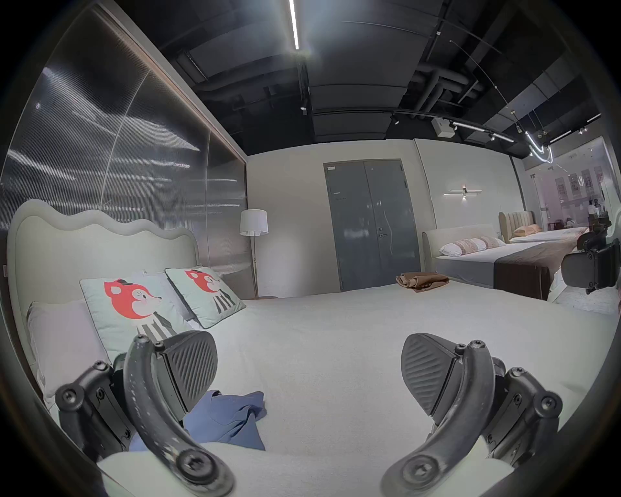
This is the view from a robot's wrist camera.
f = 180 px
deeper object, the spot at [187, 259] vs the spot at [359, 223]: The spot at [359, 223]
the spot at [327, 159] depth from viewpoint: 3.0m
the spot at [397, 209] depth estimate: 2.9m
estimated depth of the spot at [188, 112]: 1.4m
